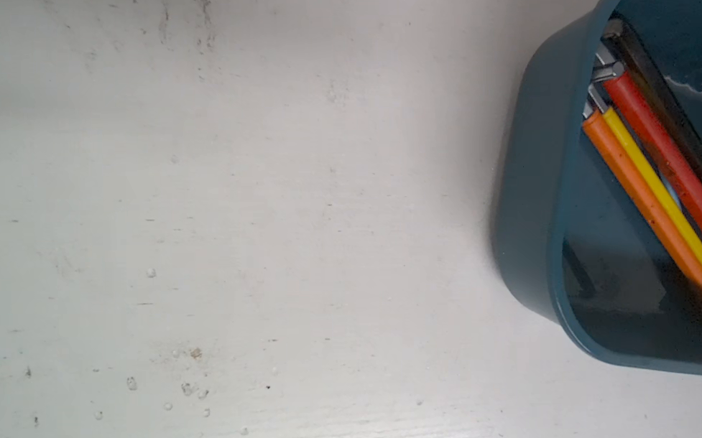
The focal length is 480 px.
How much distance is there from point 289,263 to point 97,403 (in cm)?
9.6

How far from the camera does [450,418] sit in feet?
0.834

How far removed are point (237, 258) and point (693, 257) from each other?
262 mm

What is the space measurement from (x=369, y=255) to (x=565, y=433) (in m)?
0.165

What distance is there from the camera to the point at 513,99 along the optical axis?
0.836 feet

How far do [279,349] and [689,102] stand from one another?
0.912 feet

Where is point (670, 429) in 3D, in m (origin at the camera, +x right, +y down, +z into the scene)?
(0.217, 0.134, 0.300)

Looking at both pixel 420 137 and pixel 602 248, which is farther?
pixel 602 248

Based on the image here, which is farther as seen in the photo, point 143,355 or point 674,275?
point 674,275

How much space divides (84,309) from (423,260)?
5.96 inches

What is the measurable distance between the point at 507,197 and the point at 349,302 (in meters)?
0.094

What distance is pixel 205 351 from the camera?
21.9cm

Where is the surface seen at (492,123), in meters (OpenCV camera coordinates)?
(0.075, -0.047, 0.252)

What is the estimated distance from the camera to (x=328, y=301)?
233 mm

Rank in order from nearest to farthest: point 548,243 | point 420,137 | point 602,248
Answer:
point 548,243, point 420,137, point 602,248

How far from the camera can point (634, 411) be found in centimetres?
29.0

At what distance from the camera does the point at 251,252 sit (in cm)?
22.3

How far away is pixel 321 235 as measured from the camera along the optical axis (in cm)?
23.1

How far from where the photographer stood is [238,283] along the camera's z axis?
0.726 feet

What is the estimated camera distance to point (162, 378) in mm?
215

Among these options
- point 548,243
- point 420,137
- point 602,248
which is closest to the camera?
point 548,243

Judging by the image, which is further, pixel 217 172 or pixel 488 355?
pixel 488 355

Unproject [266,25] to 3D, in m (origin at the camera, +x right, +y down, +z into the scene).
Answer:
(-0.035, -0.078, 0.220)
